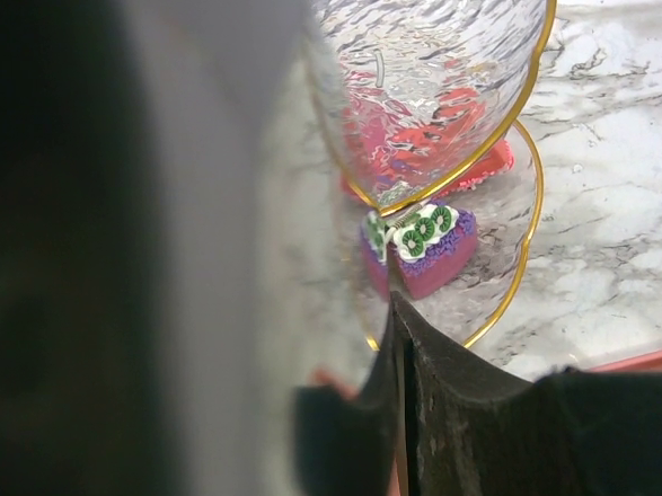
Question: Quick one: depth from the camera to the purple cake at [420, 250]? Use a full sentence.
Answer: The range from the camera to the purple cake at [420, 250] is 16.0 cm.

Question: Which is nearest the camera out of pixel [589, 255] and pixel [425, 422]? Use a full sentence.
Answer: In this photo, of pixel [589, 255] and pixel [425, 422], the one closer to the camera is pixel [425, 422].

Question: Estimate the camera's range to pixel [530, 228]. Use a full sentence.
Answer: From the viewpoint of this photo, pixel [530, 228] is 25.3 cm away.

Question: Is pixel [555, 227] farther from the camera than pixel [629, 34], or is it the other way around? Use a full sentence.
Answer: Of pixel [555, 227] and pixel [629, 34], the one farther from the camera is pixel [629, 34].

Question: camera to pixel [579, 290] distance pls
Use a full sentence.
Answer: Along the camera's viewing axis, pixel [579, 290] is 23.2 cm out.

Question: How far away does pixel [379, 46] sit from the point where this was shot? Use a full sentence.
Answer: The depth of pixel [379, 46] is 22.6 cm.

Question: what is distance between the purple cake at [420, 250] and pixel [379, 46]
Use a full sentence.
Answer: As the crow flies, the purple cake at [420, 250] to pixel [379, 46] is 12.4 cm.

